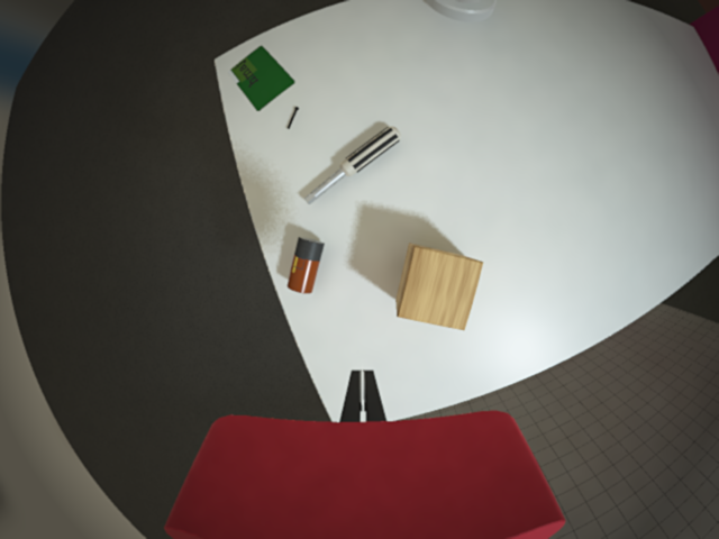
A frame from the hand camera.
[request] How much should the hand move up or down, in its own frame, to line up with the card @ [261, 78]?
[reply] 23.5 cm up
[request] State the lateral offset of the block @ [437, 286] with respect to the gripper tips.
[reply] 5.9 cm right
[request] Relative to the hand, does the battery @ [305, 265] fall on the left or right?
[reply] left
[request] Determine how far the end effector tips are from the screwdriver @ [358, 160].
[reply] 18.5 cm
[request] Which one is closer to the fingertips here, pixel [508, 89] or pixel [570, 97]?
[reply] pixel [508, 89]
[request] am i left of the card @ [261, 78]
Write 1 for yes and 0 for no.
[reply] 0
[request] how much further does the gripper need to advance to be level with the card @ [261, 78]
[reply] 18.6 cm
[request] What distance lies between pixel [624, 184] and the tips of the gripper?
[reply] 37.4 cm
